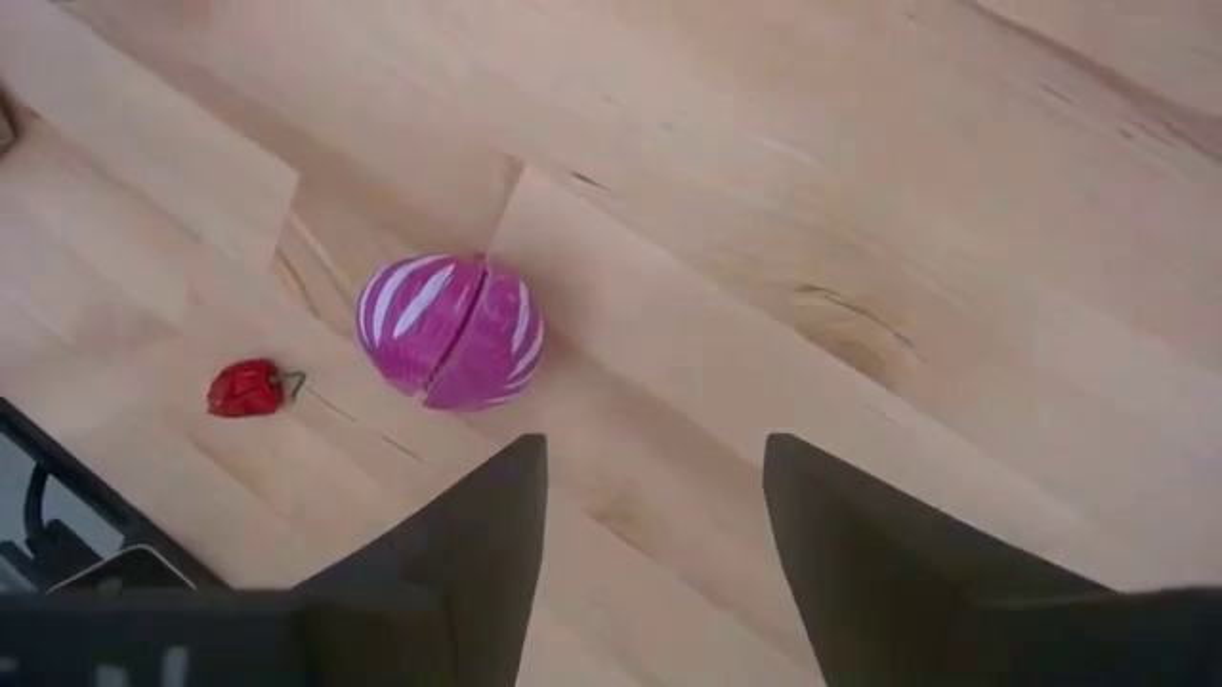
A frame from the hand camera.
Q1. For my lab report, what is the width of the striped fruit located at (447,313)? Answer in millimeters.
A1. 52 mm

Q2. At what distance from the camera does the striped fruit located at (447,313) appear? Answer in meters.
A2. 0.169 m

